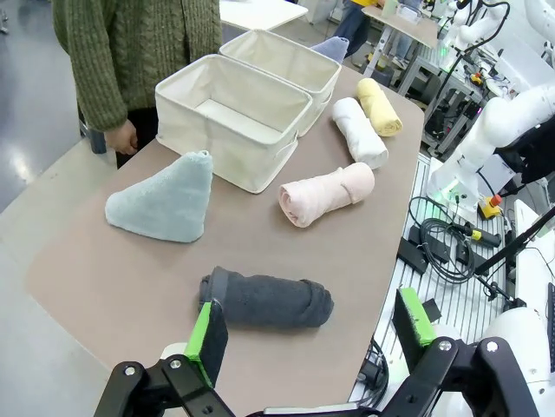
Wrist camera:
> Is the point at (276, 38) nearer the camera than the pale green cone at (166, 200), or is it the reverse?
pale green cone at (166, 200)
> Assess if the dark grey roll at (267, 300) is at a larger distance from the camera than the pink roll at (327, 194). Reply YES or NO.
NO
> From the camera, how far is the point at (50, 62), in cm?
209
